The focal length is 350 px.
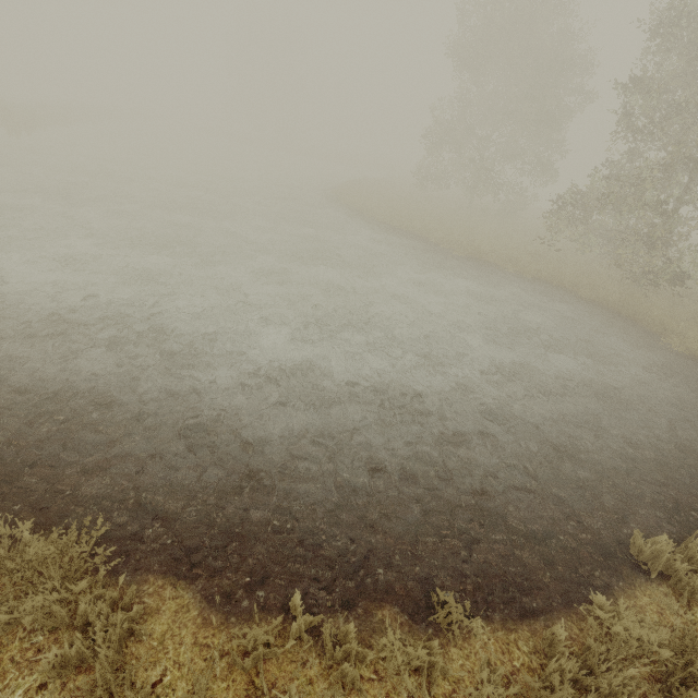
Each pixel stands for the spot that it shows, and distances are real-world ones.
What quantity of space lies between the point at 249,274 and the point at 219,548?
8.15 m

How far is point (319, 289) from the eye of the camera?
1030cm

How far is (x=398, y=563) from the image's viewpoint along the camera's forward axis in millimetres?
3895

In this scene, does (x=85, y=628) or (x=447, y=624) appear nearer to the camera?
(x=85, y=628)

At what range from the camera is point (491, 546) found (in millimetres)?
4234

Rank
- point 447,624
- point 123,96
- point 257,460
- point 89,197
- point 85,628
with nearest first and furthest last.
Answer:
point 85,628, point 447,624, point 257,460, point 89,197, point 123,96

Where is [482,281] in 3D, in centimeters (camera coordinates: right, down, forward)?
(509, -255, 1329)

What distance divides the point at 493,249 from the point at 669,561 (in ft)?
47.4

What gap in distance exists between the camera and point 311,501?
438 centimetres

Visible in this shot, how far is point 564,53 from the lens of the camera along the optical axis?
831 inches

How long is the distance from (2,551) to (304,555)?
8.63 feet

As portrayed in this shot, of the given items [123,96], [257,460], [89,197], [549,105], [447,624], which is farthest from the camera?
[123,96]

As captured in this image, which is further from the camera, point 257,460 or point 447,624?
point 257,460

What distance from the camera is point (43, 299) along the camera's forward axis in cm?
735

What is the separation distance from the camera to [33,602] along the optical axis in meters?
2.63

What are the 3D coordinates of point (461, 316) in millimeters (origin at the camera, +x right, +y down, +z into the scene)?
(3303, -941, 10211)

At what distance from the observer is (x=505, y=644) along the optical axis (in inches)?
133

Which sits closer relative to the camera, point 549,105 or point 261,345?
point 261,345

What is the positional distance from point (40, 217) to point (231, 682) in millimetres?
14450

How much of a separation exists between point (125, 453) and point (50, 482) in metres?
0.76

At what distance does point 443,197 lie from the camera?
2888 cm

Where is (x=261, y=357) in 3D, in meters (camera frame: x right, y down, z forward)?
(-1.73, 0.16, 6.89)
